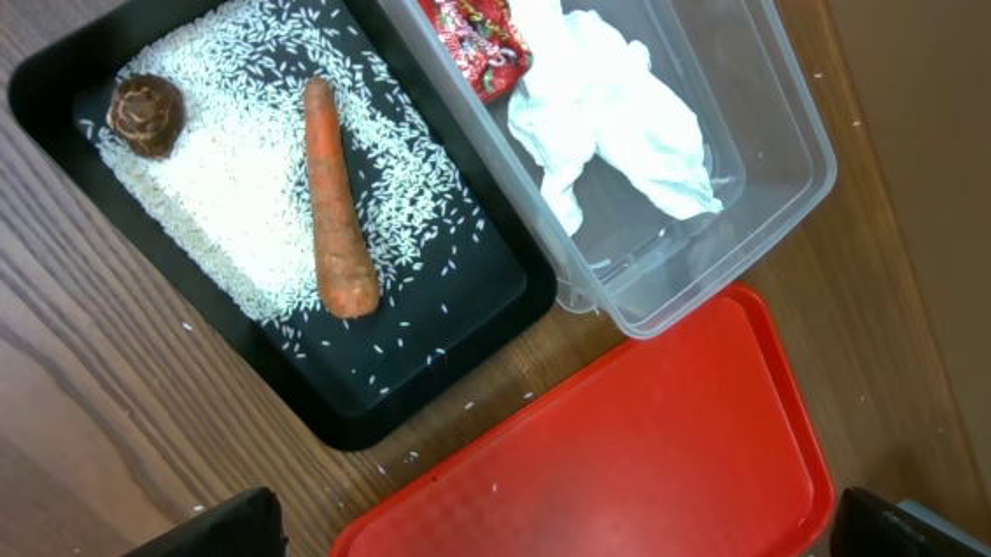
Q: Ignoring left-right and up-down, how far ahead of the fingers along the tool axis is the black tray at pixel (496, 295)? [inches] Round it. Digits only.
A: 12
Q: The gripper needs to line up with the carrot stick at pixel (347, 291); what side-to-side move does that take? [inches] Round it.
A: left by 5
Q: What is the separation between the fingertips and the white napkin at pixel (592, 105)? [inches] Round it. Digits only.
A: 13
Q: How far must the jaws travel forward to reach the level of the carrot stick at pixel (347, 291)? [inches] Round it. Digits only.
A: 10
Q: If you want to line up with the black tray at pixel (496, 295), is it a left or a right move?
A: left
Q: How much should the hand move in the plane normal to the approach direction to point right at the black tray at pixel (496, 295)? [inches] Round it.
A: left by 2, down by 4
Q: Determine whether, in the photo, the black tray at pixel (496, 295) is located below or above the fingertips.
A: above
